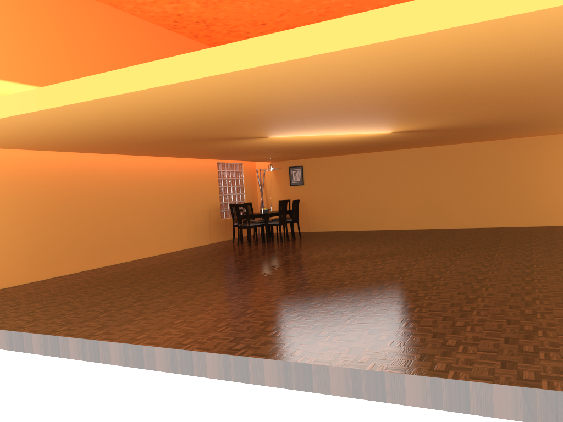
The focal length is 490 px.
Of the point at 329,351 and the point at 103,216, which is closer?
the point at 329,351

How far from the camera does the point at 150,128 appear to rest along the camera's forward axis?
4961 mm

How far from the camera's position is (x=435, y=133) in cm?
742

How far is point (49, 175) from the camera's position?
22.4ft

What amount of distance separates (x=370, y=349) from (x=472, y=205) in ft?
25.2

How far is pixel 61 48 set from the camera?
7.08 metres

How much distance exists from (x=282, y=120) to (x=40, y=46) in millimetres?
4054

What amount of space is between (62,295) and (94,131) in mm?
1908

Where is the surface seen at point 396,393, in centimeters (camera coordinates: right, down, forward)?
(60, 96, 256)

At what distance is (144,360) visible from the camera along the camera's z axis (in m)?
3.34

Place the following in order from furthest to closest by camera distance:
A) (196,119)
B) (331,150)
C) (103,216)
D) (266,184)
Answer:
(266,184), (331,150), (103,216), (196,119)

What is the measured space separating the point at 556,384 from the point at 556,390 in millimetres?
67

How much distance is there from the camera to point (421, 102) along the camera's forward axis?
4.44 metres

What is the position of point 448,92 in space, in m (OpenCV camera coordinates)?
(1.38, -0.98, 4.03)

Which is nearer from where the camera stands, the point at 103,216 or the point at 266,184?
the point at 103,216

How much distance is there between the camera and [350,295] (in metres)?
4.46

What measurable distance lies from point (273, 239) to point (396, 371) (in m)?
7.62

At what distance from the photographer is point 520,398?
229cm

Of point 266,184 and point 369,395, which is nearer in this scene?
point 369,395

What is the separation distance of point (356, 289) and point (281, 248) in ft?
13.0

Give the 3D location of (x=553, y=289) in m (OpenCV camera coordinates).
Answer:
(2.33, 0.67, 4.18)

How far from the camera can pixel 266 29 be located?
959cm

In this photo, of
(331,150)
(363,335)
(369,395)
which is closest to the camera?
(369,395)
